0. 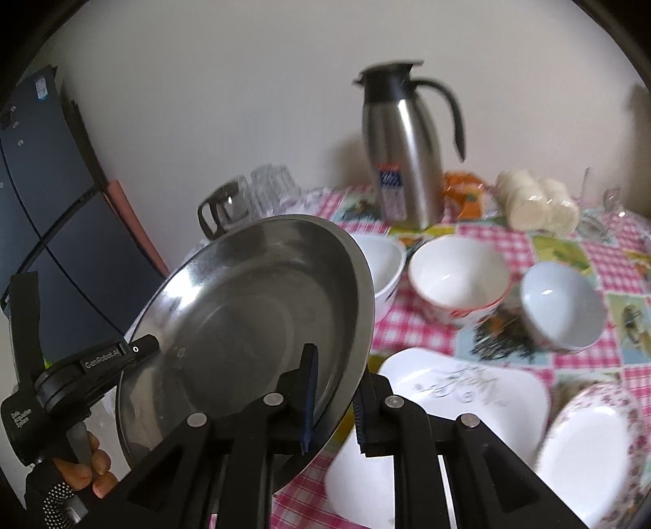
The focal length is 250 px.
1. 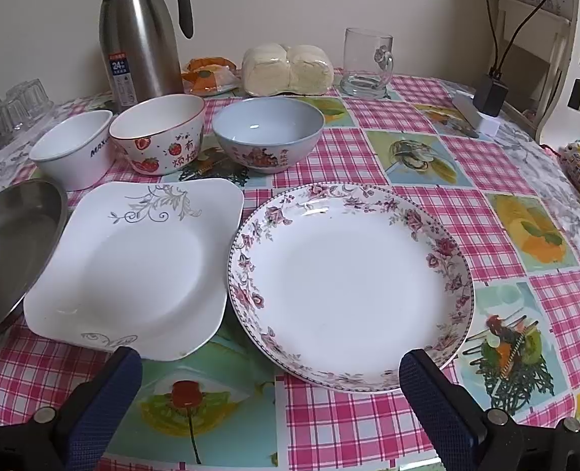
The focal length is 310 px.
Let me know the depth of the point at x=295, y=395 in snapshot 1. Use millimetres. 174mm.
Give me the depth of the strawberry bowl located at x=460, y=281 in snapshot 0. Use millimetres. 287mm.
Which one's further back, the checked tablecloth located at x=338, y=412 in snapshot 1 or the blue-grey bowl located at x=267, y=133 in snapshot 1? The blue-grey bowl.
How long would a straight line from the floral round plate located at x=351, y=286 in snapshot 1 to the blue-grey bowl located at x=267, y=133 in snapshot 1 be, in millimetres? 206mm.
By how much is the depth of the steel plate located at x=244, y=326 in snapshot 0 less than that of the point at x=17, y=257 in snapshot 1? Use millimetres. 58mm.
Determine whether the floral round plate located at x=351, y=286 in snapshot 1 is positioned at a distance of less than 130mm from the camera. No.
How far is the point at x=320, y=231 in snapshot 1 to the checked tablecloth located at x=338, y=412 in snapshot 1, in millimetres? 146mm.
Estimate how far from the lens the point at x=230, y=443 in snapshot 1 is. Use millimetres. 148mm.
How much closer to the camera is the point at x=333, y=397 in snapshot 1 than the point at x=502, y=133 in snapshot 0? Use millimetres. 186mm.
